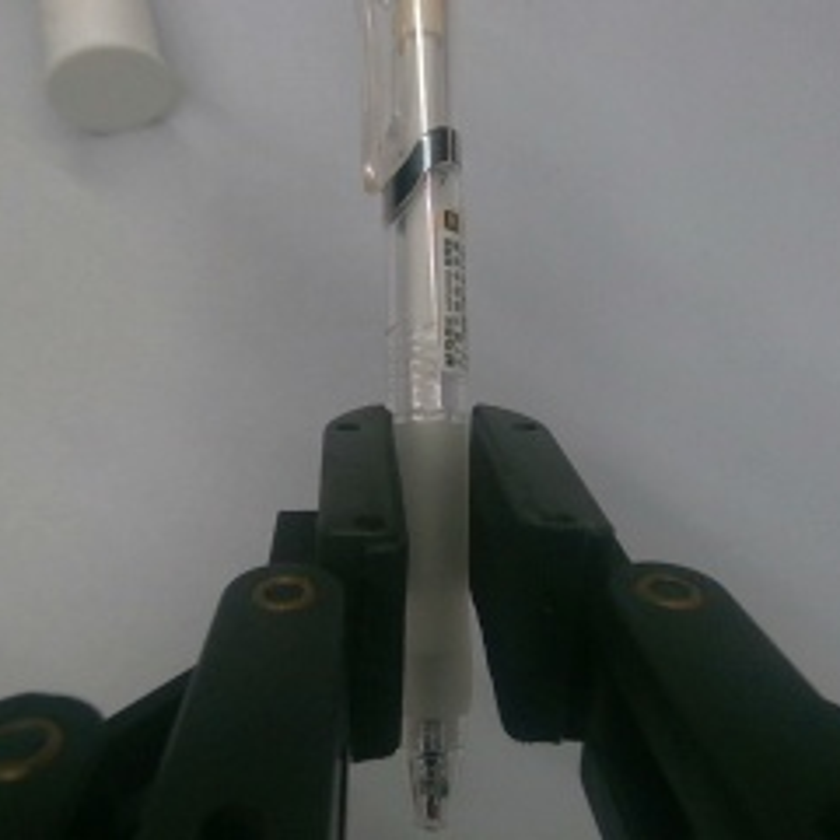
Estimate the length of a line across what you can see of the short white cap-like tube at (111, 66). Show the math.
Physical span ≈ 2.3 cm
Edge pixels: (47, 66), (166, 66)
Span in the image = 166 - 47 = 119 px
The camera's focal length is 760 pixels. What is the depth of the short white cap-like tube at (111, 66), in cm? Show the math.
Distance = focal length × physical span / span in the image = 760 × 2.3 / 119 = 14.7 cm
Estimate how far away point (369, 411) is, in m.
0.115
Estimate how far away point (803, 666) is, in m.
0.151
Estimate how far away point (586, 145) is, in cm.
17.6
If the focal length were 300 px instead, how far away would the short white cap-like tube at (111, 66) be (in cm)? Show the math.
Distance = focal length × physical span / span in the image = 300 × 2.3 / 119 = 5.8 cm
